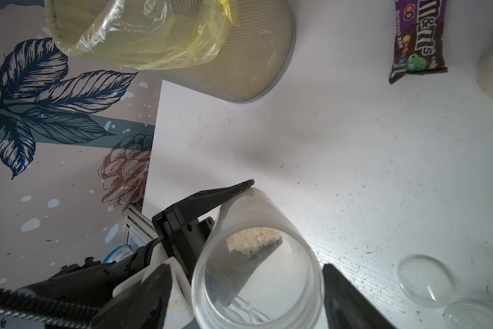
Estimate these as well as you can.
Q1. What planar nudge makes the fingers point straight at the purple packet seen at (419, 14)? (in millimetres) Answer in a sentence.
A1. To aim the arm at the purple packet, jog it 225 millimetres to the right and 143 millimetres up.

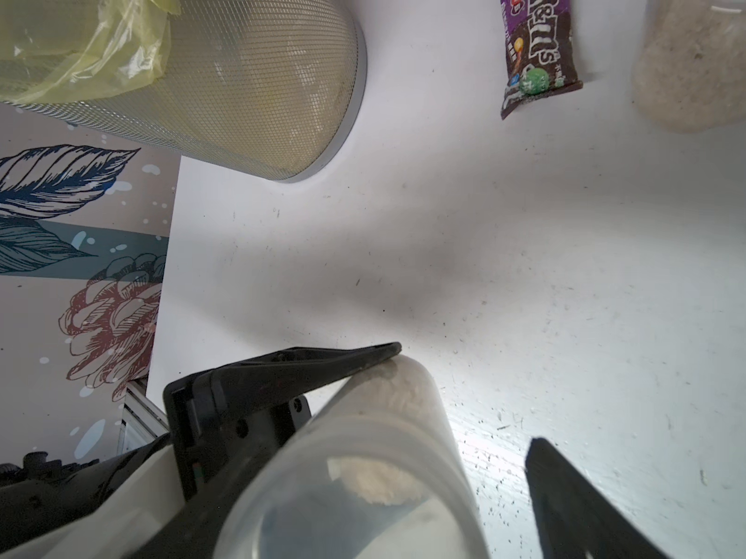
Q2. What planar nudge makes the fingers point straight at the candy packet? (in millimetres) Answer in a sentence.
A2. To aim the arm at the candy packet, jog it 106 millimetres to the right and 109 millimetres up.

